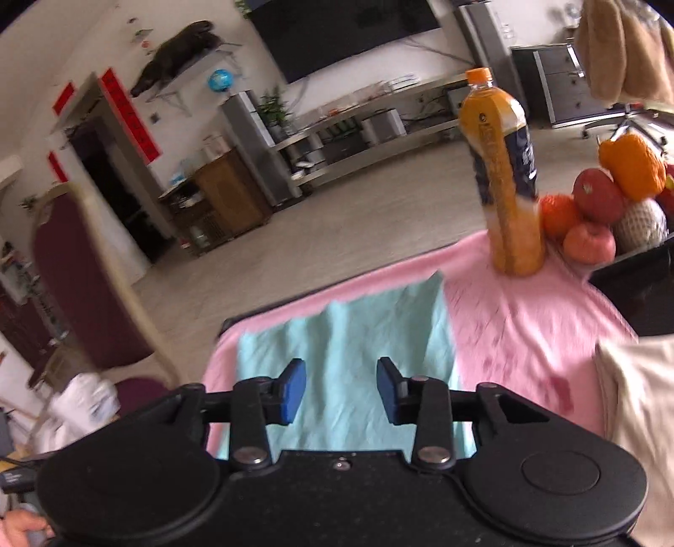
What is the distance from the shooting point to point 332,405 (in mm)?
393

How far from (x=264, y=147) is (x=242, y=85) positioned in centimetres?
56.3

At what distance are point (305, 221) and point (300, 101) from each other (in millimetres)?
948

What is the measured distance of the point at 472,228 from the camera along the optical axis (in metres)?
1.199

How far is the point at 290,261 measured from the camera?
1.678m

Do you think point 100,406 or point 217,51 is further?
point 217,51

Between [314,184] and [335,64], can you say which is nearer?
[335,64]

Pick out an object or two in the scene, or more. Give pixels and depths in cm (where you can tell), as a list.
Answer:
- garment [350,345]: 47.0 cm
- beige cloth [640,412]
- orange drink bottle [504,177]: 32.4 cm

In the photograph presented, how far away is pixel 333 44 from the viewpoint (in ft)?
5.500

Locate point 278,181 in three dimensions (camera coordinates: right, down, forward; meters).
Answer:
(-0.501, -0.834, 2.255)

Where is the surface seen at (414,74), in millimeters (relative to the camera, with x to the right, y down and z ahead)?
(497, -1524, 1782)

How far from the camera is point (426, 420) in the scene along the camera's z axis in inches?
2.75

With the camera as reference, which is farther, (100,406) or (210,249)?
(210,249)

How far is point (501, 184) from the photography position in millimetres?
332

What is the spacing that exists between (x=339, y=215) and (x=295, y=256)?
1.299 ft

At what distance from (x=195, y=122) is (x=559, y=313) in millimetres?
2680

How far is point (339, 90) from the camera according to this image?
1.933m

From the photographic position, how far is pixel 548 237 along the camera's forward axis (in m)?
0.392
